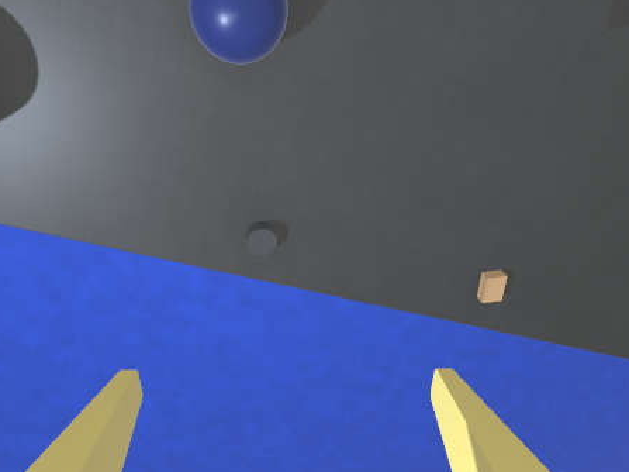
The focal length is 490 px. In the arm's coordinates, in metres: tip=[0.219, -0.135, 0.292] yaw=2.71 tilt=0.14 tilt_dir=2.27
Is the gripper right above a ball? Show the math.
Ball: pixel (238, 9)
Going straight down, the gripper lands at: (240, 138)
Offset right in the picture ≈ 0.001 m
Offset up in the picture ≈ 0.098 m
Picture right, in the arm's axes = (cos(yaw), sin(yaw)) = (cos(2.71), sin(2.71)) = (-0.908, 0.418)
Picture up, in the arm's axes = (-sin(yaw), cos(yaw)) = (-0.418, -0.908)
Move = offset right × picture right + offset up × picture up = 0.001 × (-0.908, 0.418) + 0.098 × (-0.418, -0.908) = (-0.042, -0.089) m
New position = tip + move = (0.219, -0.135) + (-0.042, -0.089) = (0.177, -0.224) m
Length of the move = √((-0.042)² + (-0.089)²) = 0.098 m
Lined up (within 0.02 m)? 0.098 ≥ 0.02, so no
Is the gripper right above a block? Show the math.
Block: pixel (491, 286)
Going straight down, the gripper lands at: (240, 138)
Offset right in the picture ≈ 0.259 m
Offset up in the picture ≈ -0.165 m
Picture right, in the arm's axes = (cos(yaw), sin(yaw)) = (cos(2.71), sin(2.71)) = (-0.908, 0.418)
Picture up, in the arm's axes = (-sin(yaw), cos(yaw)) = (-0.418, -0.908)
Move = offset right × picture right + offset up × picture up = 0.259 × (-0.908, 0.418) + (-0.165) × (-0.418, -0.908) = (-0.166, 0.258) m
New position = tip + move = (0.219, -0.135) + (-0.166, 0.258) = (0.053, 0.123) m
Length of the move = √((-0.166)² + 0.258²) = 0.307 m
Lined up (within 0.02 m)? 0.307 ≥ 0.02, so no
